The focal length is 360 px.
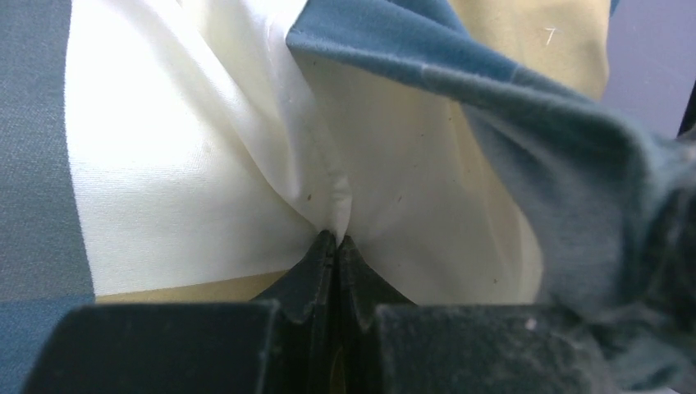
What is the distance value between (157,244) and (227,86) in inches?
2.49

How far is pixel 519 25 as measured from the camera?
184mm

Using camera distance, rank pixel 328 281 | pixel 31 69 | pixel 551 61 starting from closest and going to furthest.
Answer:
pixel 328 281
pixel 31 69
pixel 551 61

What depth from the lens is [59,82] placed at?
11.9 centimetres

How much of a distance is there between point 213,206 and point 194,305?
0.345 feet

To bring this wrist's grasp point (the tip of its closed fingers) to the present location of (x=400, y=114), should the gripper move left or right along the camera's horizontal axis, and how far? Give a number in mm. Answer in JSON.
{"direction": "right", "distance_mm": 28}

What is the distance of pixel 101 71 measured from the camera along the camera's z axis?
0.123 m

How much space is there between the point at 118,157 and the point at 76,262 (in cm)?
3.9

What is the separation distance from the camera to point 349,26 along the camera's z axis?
129mm

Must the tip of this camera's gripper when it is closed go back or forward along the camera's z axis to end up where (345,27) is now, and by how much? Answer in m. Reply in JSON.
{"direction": "back", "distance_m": 0.020}

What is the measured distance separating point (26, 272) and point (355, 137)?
12.6 centimetres

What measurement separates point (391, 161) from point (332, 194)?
1.17 inches

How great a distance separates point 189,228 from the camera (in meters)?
0.132

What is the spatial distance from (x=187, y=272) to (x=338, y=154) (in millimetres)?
75

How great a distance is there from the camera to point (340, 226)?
0.146 m

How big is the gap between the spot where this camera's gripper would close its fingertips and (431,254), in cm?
4.5

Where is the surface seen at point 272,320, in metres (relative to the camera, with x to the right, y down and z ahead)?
(-0.007, 0.012, 0.037)

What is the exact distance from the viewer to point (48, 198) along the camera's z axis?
11.9 cm

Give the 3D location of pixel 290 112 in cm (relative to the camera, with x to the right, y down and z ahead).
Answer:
(-1.9, -3.3, 13.4)

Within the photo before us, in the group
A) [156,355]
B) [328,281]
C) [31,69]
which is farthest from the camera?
[31,69]

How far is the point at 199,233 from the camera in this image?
5.25 inches

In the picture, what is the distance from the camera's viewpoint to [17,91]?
116mm

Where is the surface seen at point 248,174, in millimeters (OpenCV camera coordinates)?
(-36, -10, 137)

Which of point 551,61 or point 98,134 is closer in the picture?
point 98,134

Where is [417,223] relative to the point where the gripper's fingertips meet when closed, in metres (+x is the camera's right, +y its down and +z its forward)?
(0.036, -0.007, 0.009)

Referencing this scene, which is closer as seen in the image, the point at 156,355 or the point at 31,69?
the point at 156,355

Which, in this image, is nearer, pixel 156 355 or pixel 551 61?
pixel 156 355
